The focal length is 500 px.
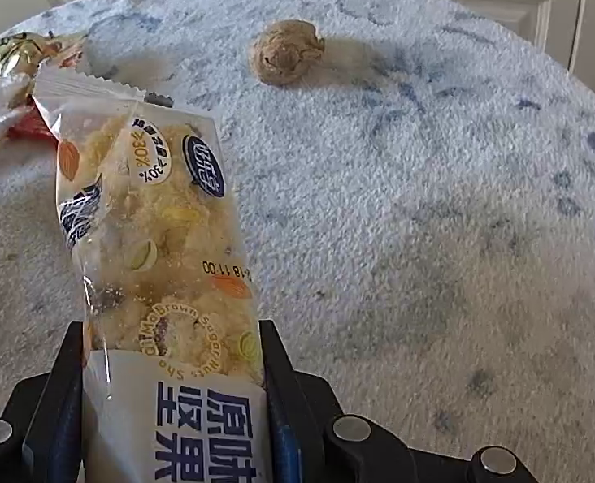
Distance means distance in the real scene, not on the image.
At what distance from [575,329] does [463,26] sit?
16.2cm

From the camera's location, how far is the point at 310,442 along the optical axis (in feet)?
0.284

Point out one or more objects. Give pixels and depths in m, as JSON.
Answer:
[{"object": "round table", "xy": [463, 201], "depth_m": 0.176}]

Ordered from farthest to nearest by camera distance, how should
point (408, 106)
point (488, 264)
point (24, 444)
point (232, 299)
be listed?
point (408, 106) → point (488, 264) → point (232, 299) → point (24, 444)

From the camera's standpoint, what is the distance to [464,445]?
0.130 m

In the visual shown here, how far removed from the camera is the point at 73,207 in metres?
0.110

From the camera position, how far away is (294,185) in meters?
0.191

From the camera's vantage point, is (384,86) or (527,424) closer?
(527,424)

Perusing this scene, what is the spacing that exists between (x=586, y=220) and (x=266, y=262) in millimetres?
120

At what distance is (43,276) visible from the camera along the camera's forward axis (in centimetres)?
18.2

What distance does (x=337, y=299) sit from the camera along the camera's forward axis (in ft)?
0.531

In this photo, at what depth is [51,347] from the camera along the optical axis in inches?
6.42

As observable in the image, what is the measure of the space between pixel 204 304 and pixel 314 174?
100 millimetres

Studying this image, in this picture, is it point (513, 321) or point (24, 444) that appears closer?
point (24, 444)

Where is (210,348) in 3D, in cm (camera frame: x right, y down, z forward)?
(-1.7, 2.2, 10.0)

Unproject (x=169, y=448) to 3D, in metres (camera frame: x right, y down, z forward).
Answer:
(-0.021, 0.038, 0.083)

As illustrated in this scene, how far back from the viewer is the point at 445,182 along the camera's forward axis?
182 mm

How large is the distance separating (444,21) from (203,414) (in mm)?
227
